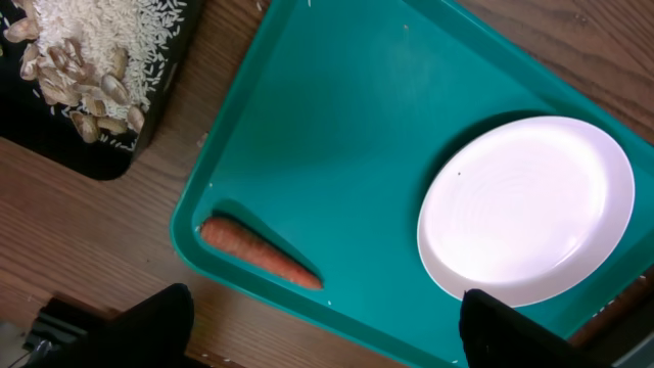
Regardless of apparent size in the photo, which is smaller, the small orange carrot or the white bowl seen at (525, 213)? the small orange carrot
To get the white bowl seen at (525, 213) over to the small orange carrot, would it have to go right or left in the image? left
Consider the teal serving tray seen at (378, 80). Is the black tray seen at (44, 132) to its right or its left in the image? left
